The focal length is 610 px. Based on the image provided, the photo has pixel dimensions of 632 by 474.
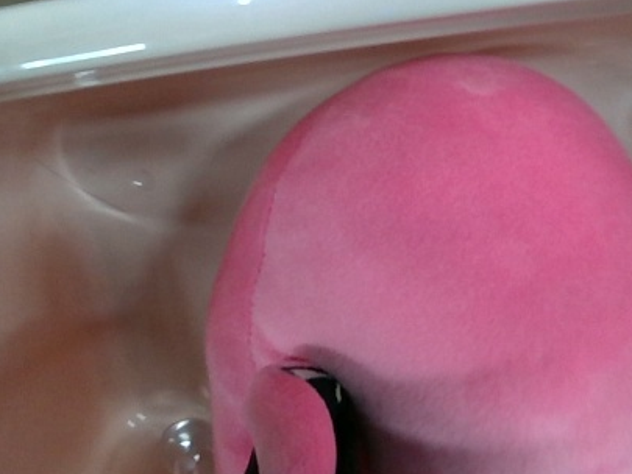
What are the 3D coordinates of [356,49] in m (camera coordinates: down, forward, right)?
(-0.070, 0.223, 0.015)

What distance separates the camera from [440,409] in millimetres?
142

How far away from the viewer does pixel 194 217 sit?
262 millimetres

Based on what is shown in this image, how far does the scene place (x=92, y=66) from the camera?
0.104 m

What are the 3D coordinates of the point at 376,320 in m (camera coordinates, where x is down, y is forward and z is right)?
(0.021, 0.149, 0.015)

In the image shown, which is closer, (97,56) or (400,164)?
(97,56)

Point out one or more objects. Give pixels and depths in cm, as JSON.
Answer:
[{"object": "box walls", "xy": [2, 325], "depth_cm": 23.9}, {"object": "toy", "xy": [500, 309], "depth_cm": 14.3}]

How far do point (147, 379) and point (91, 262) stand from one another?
64 millimetres

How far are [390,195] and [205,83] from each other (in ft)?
0.386

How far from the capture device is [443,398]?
0.465 feet

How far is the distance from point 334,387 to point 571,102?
0.107 metres

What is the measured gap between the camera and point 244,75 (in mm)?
237

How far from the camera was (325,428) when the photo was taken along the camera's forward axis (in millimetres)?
126

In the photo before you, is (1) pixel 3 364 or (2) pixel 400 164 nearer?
(2) pixel 400 164

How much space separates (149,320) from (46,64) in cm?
19.2

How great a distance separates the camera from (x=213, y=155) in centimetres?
25.1

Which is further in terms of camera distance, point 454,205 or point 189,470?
point 189,470

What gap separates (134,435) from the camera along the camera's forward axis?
11.85 inches
